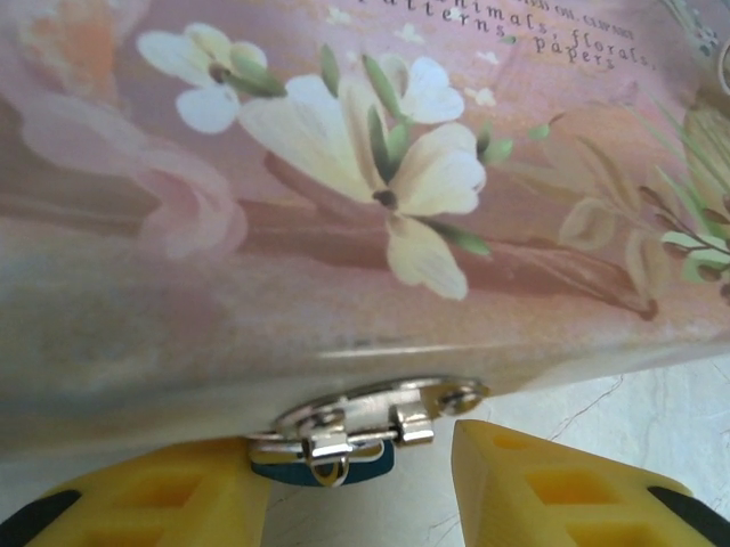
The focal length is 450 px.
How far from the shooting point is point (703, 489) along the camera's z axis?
0.161m

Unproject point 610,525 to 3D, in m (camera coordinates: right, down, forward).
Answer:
(0.033, 0.033, 0.057)

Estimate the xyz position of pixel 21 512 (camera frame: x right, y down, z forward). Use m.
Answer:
(-0.045, 0.031, 0.059)

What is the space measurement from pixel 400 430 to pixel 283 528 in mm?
61

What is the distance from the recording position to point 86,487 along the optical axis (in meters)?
0.064

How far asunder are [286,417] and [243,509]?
2.9cm

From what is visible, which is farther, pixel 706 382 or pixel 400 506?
pixel 706 382

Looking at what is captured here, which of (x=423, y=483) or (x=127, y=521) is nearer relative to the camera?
(x=127, y=521)

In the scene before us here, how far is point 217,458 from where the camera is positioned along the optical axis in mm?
73

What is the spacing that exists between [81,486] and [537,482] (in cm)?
6.9

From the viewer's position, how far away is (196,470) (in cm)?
7.0

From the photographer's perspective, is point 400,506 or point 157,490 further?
point 400,506

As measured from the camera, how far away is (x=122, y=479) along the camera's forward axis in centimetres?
6.6

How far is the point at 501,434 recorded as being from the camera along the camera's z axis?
8.2cm

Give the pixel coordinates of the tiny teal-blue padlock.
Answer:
(374, 465)

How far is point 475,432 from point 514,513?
0.88 inches

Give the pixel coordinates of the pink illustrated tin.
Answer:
[343, 275]

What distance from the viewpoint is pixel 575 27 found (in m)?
0.074

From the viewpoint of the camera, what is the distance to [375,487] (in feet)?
0.379
